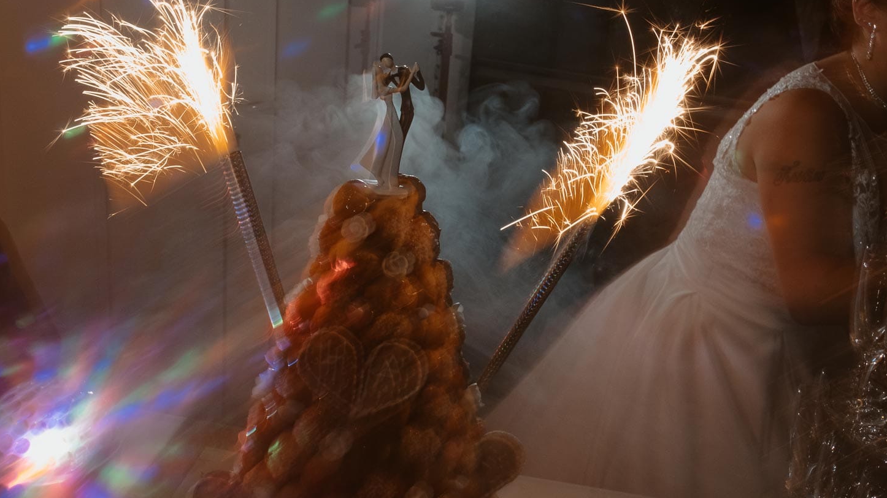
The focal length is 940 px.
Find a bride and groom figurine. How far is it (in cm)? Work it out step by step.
Position in the image: (389, 124)
Opposite edges: (379, 193), (394, 58)
Size in the image = sqrt((394 - 379)^2 + (193 - 58)^2) = 136 px
Actual size ≈ 12.7 cm
Distance = focal length * actual size / size in the image = 940 * 12.7 / 136 = 87.8 cm
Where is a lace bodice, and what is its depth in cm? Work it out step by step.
Position in the image: (738, 206)
Opposite edges: (700, 281), (851, 108)
Size in the image = sqrt((851 - 700)^2 + (281 - 108)^2) = 230 px
Actual size ≈ 36.7 cm
Distance = focal length * actual size / size in the image = 940 * 36.7 / 230 = 150.0 cm
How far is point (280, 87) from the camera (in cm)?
185.2
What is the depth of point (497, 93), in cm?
205.3
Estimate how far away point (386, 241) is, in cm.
84.0
